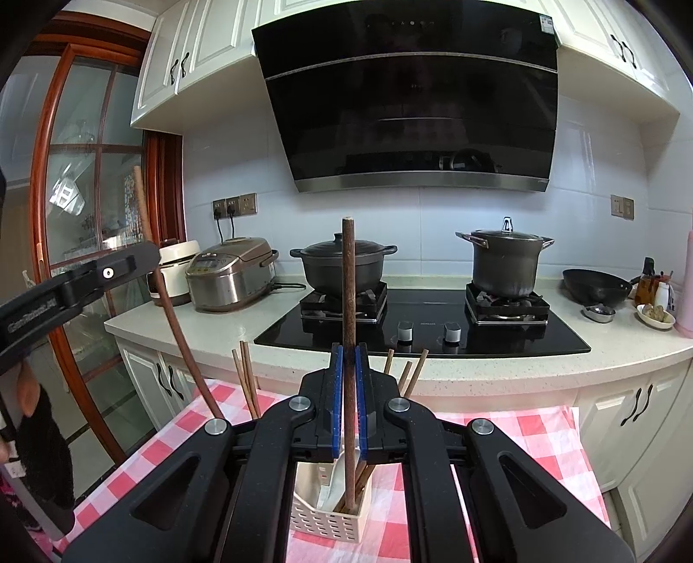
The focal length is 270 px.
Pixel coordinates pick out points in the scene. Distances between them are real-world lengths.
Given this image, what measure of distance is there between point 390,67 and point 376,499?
3.155 feet

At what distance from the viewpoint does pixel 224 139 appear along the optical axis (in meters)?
1.038

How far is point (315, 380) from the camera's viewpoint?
9.8 centimetres

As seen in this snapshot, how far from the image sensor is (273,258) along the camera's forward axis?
977 millimetres

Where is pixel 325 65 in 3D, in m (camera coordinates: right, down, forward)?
(-0.066, -0.640, 0.578)

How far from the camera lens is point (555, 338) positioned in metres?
0.486

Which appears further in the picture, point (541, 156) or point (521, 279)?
point (541, 156)

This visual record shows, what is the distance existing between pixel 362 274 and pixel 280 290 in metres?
0.461

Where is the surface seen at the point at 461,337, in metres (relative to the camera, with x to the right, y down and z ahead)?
(0.259, 0.115, 0.566)

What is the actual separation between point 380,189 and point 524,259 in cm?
58.5

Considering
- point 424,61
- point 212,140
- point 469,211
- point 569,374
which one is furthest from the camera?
point 212,140

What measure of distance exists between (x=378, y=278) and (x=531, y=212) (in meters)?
0.674

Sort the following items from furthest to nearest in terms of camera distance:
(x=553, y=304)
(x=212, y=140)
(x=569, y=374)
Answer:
(x=212, y=140) → (x=553, y=304) → (x=569, y=374)

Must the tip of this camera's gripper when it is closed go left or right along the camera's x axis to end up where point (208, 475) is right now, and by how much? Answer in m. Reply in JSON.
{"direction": "left", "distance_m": 0.036}

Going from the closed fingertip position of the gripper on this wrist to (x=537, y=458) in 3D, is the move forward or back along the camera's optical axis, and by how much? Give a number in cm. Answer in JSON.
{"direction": "forward", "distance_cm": 16.4}

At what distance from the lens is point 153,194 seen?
3.487ft

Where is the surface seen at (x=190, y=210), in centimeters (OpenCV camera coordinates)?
(-83.1, -40.2, 119.3)

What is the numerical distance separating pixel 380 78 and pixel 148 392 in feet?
4.509

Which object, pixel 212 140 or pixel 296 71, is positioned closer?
pixel 296 71

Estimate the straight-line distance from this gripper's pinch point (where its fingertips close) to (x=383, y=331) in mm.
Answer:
514

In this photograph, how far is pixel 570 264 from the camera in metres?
0.816

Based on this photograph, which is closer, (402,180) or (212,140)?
(402,180)

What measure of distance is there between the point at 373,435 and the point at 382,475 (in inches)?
14.49

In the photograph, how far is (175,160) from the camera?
42.90 inches

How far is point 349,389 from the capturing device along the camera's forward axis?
0.122 metres

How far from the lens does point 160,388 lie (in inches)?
29.00

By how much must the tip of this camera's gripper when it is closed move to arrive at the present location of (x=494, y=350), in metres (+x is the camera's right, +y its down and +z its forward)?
(0.308, 0.097, 0.364)
